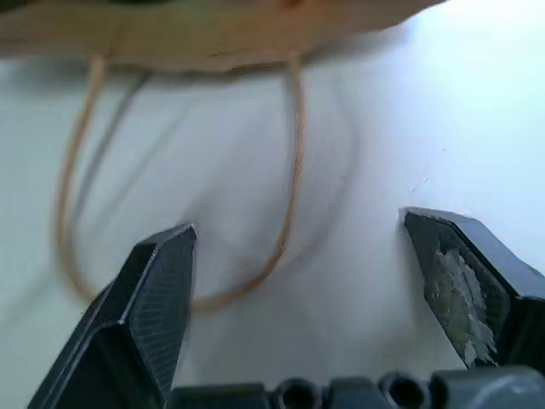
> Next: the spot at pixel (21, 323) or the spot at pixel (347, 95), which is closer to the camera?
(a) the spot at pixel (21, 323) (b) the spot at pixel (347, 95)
a
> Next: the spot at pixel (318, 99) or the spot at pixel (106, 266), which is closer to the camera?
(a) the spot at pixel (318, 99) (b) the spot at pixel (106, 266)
b
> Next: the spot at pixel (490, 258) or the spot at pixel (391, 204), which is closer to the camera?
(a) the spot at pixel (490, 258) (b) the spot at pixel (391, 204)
a
